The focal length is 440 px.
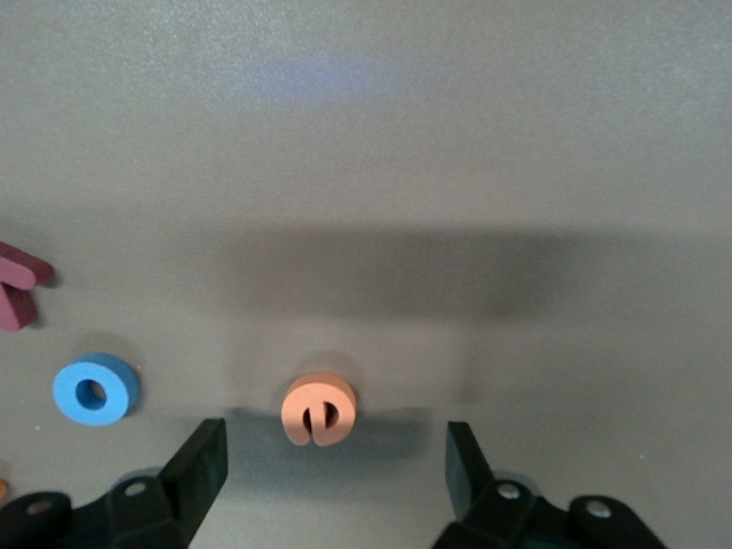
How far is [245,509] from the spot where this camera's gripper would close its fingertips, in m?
0.050

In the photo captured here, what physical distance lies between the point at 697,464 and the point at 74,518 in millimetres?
208

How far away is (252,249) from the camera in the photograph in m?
0.144

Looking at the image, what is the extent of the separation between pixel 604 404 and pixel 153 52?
18.9 centimetres

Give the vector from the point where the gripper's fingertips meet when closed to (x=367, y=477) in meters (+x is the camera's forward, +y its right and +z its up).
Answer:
(0.005, 0.010, -0.017)

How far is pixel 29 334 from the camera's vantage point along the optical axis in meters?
0.151

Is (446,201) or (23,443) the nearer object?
(446,201)

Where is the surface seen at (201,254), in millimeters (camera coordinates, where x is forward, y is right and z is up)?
(144, -54, 7)

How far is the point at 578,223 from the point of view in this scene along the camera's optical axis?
0.143 metres

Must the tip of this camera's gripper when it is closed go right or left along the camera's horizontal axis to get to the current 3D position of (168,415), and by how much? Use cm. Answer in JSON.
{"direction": "left", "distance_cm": 6.2}

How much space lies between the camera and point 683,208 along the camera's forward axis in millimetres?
142

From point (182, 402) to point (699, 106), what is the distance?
0.195 meters

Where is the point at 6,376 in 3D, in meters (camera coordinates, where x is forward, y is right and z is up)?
(0.155, -0.128, -0.036)

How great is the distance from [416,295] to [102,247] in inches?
4.10

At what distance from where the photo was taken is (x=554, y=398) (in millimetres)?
160

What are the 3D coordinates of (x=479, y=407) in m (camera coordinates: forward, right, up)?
(0.161, 0.040, -0.048)

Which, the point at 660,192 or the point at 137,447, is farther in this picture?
the point at 137,447

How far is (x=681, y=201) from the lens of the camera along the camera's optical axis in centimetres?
14.1

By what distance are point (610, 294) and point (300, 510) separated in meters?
0.141

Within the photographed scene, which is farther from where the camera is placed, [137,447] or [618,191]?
[137,447]

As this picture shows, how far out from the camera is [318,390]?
150 mm

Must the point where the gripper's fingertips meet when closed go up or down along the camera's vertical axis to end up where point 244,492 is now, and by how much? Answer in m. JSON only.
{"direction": "down", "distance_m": 0.024}

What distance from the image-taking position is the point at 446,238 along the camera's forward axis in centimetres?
14.4

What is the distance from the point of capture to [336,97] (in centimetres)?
13.1

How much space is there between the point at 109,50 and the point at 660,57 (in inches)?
6.35
